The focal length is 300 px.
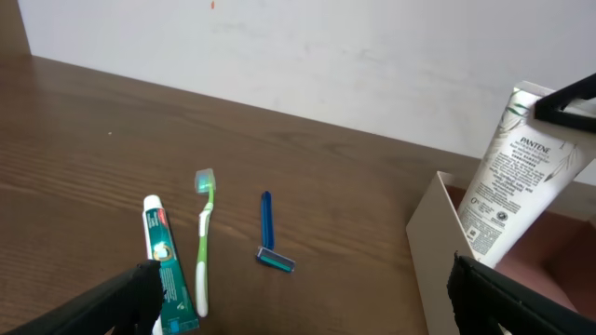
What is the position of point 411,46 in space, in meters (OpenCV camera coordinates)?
(0.194, -0.215, 0.530)

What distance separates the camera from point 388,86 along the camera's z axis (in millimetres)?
571

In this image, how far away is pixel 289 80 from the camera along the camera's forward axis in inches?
22.84

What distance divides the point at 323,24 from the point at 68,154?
430 mm

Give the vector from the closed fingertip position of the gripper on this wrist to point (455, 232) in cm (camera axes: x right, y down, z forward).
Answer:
(14.0, 2.4, 17.4)

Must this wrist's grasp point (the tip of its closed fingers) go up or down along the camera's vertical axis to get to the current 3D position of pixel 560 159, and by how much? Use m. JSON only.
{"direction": "up", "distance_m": 0.040}

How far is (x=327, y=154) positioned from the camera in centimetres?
51.2

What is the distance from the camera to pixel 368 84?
0.573 meters

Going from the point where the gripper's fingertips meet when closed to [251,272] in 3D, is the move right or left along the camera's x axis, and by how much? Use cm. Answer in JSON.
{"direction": "left", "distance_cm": 4.6}

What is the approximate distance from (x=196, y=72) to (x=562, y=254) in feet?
2.092

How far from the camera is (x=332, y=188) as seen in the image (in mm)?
434

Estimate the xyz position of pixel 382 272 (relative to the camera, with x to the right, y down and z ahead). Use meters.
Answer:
(0.087, 0.112, 0.324)

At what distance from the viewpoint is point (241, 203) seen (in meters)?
0.366

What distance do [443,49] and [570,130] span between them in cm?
36.7

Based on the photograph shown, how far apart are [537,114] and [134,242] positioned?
35.9 centimetres

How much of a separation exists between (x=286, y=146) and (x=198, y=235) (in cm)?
23.5

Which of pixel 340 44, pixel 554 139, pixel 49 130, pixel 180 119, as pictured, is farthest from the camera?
pixel 340 44

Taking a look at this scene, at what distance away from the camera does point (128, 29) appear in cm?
55.3

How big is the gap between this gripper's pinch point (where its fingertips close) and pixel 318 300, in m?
0.205

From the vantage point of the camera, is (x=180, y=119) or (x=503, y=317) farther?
(x=180, y=119)

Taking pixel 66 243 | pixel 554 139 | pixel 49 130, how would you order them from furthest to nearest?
pixel 49 130, pixel 66 243, pixel 554 139

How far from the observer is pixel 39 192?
314 millimetres

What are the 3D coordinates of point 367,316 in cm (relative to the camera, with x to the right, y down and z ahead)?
(6.1, 13.6, 27.5)

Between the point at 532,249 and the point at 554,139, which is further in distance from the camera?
the point at 532,249

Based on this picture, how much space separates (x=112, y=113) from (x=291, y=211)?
0.336 metres

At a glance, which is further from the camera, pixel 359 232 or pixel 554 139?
pixel 359 232

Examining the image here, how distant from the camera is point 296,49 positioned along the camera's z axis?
1.802 feet
